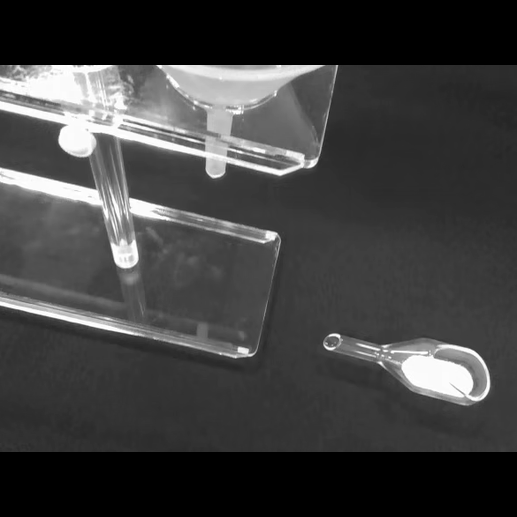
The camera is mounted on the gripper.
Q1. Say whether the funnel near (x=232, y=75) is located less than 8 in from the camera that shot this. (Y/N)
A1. Y

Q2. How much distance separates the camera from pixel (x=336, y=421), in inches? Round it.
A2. Approx. 13 in

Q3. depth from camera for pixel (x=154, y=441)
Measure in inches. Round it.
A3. Approx. 12 in

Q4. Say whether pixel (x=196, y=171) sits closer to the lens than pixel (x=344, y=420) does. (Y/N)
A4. N

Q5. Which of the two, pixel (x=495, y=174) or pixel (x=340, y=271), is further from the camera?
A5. Pixel (x=495, y=174)

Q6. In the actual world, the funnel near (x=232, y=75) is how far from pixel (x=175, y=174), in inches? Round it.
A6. Approx. 10 in

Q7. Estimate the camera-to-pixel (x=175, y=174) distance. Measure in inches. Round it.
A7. Approx. 16 in

